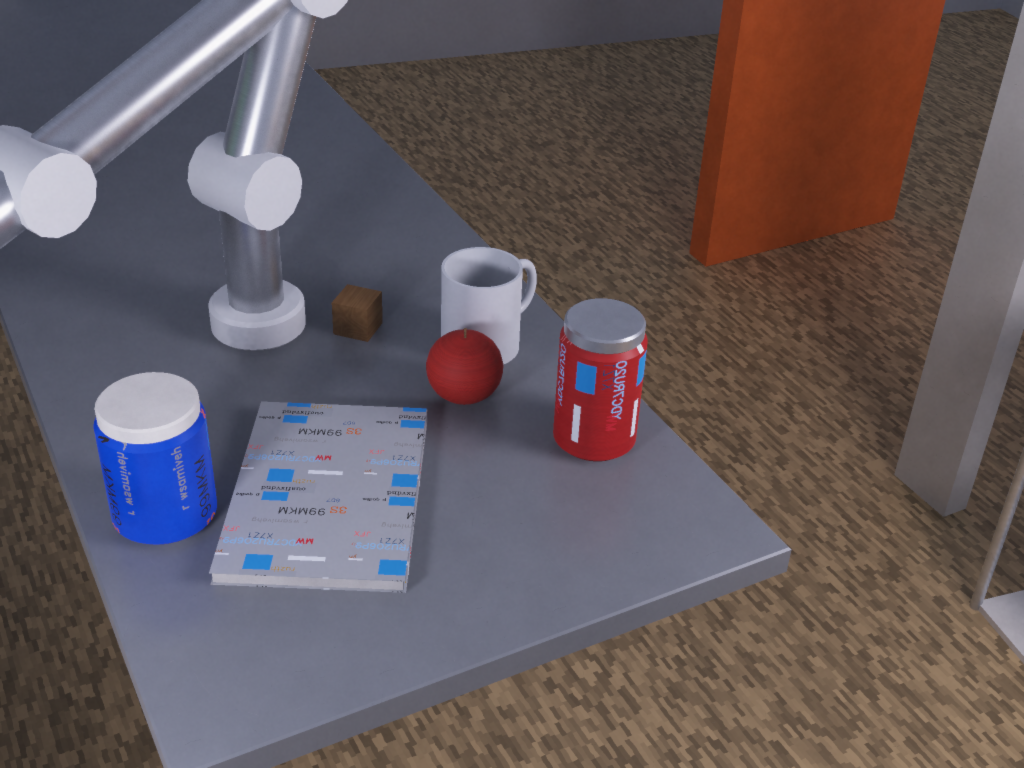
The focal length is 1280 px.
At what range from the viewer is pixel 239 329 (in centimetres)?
130.6

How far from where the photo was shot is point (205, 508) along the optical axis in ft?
3.574

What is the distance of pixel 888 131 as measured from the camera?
3177 mm

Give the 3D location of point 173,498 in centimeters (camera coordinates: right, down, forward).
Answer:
(-27.9, 9.4, 105.5)

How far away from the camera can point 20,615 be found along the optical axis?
2.124 metres

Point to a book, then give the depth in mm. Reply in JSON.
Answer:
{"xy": [324, 499], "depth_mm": 1120}

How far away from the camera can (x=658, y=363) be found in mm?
2789

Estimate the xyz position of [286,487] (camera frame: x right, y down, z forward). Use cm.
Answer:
(-19.9, 9.1, 113.1)

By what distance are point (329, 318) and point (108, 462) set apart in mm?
390

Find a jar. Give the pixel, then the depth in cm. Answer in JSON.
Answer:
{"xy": [599, 379], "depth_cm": 113.6}

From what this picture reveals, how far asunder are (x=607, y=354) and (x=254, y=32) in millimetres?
438

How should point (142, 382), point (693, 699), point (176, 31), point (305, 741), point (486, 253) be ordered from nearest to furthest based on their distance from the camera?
point (305, 741) < point (142, 382) < point (176, 31) < point (486, 253) < point (693, 699)

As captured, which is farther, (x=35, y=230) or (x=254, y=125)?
(x=254, y=125)

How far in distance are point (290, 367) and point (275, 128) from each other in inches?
9.47

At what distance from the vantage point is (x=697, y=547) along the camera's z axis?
43.61 inches

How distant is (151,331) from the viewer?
134.7cm

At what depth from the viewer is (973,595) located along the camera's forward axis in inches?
86.84

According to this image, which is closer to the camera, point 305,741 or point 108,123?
point 305,741

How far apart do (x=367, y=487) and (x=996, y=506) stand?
5.521 ft
